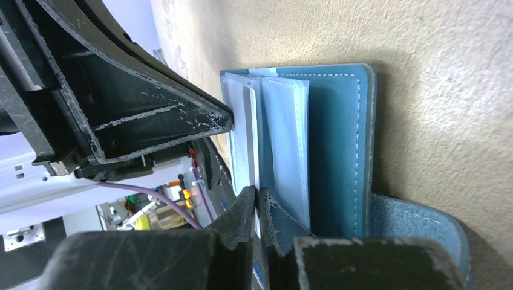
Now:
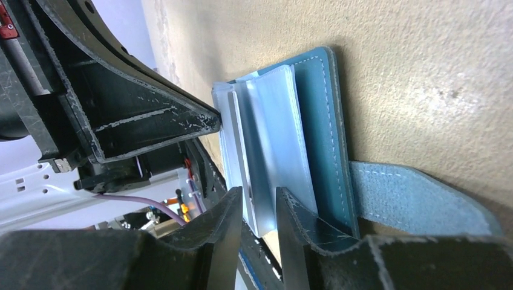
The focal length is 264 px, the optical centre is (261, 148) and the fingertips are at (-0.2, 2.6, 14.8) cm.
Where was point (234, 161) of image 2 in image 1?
[243, 162]
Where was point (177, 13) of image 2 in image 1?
out of view
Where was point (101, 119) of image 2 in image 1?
[101, 116]
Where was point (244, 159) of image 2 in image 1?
[255, 161]
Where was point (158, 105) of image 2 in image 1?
[164, 101]
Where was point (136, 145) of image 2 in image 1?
[140, 145]
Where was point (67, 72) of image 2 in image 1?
[60, 65]
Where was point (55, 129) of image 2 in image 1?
[49, 128]
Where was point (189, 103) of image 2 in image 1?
[198, 100]
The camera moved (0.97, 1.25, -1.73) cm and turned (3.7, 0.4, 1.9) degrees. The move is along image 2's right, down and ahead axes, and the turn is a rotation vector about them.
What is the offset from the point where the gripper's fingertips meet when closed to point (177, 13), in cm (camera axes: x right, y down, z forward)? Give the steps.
Match in image 1: out of view, so can't triangulate
Estimated depth ≈ 27.1 cm
Right of the camera ≈ -8.7 cm
Down from the camera ≈ -14.1 cm
From the fingertips = (right, down, depth) − fingertips = (-8.7, -14.1, 27.1) − (-0.2, 2.6, 14.8) = (-8.5, -16.7, 12.3) cm
Between the fingers? no
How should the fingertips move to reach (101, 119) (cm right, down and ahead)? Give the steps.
Match in image 1: (101, 116)
Lens distortion: small
Corrected for the turn = (101, 116) rotated by (-3.7, -0.4, -1.9) degrees = (99, 138)
Parallax in y = 138 − 119 = 19 px
Pixels from centre = 138 − 148 = -10 px
Depth = (focal length × move down − pixels from centre × move ahead) ÷ parallax = (264 × 1.25 − (-10) × (-1.73)) ÷ 19 = (330 − 17.3) ÷ 19 = 312.7 ÷ 19 = 16.5 cm
Right of the camera = (x − centre x) × depth ÷ focal length = (101 − 261) × 16.5 ÷ 264 = -10.0 cm
Down from the camera = (y − centre y) × depth ÷ focal length = (119 − 148) × 16.5 ÷ 264 = -1.8 cm
From the fingertips = (right, down, depth) − fingertips = (-10.0, -1.8, 16.5) − (-0.2, 2.6, 14.8) = (-9.8, -4.4, 1.7) cm
Between the fingers? no
